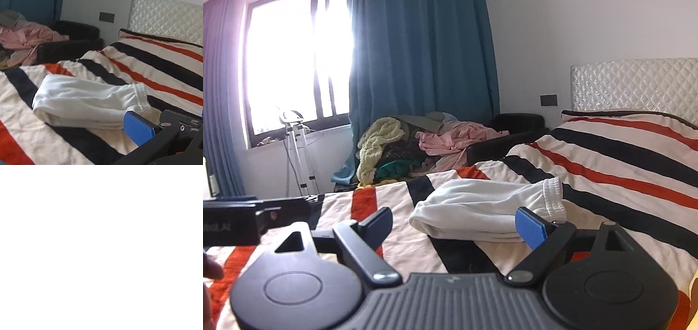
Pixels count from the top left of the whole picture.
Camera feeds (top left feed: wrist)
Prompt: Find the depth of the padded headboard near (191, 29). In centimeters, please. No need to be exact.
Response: 132cm

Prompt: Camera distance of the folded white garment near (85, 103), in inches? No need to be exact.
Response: 23in

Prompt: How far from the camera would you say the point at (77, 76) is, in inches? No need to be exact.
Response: 36in

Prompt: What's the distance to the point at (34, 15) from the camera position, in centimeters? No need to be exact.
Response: 197cm

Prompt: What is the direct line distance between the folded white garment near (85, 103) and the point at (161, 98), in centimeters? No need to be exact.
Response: 41cm

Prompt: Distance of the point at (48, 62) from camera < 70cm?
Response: nope

